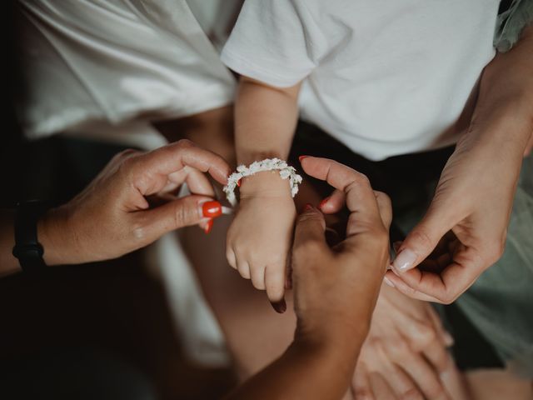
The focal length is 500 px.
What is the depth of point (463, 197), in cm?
34.4
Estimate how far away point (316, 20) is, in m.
0.352
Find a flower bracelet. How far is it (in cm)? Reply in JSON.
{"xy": [260, 168], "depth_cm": 36.7}
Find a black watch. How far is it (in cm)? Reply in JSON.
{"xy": [29, 236], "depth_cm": 40.2}
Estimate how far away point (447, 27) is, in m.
0.355
